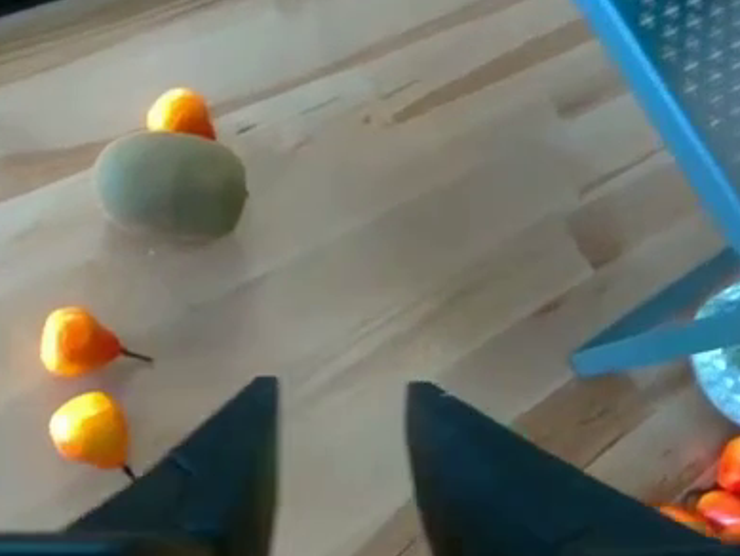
Determine the physical width of the brown kiwi.
=> 4.8 cm
How far is the brown kiwi from me, looking through this camera?
=> 27.3 cm
